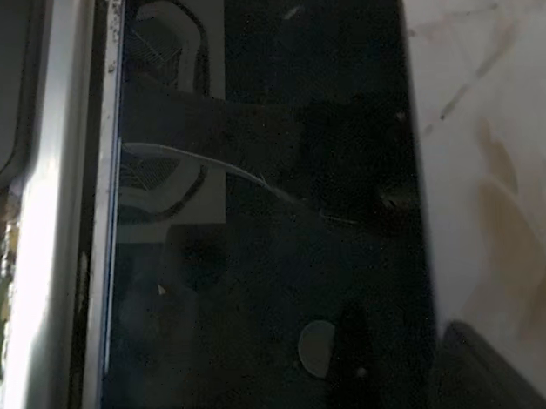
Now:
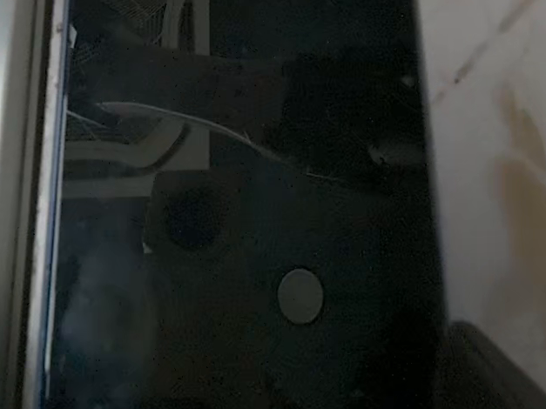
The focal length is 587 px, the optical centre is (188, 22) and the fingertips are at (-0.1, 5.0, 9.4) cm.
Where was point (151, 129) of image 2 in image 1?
[168, 173]
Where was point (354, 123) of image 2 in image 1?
[363, 164]
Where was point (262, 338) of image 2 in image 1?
[279, 360]
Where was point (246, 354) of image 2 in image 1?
[265, 372]
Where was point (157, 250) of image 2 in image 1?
[171, 290]
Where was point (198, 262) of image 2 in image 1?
[217, 297]
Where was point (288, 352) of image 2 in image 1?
[302, 371]
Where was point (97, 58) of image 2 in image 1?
[129, 101]
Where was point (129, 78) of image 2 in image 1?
[151, 121]
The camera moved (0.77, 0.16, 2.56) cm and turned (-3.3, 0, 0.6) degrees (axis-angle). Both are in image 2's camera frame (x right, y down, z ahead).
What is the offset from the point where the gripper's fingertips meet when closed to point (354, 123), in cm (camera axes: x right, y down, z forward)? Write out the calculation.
Same point in image 1: (363, 164)
Lens distortion: small, but non-square pixels can throw off triangulation
Depth ≈ 11.1 cm
Right of the camera = (x - centre x) × depth / focal length = (354 - 188) × 11.1 / 587 = 3.1 cm
Down from the camera = (y - centre y) × depth / focal length = (123 - 22) × 11.1 / 587 = 1.9 cm
Offset = (right, down, depth) - fingertips = (3.1, 1.9, 11.1) - (-0.1, 5.0, 9.4) = (3.2, -3.1, 1.7) cm
Is that point where the fingertips would close? no
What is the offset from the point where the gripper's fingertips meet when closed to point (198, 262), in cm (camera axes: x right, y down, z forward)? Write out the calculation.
Same point in image 1: (217, 297)
Lens distortion: small, but non-square pixels can throw off triangulation
Depth ≈ 10.5 cm
Right of the camera ≈ 0.2 cm
Down from the camera ≈ 4.0 cm
Offset = (right, down, depth) - fingertips = (0.2, 4.0, 10.5) - (-0.1, 5.0, 9.4) = (0.3, -1.0, 1.1) cm
Is that point where the fingertips would close? maybe
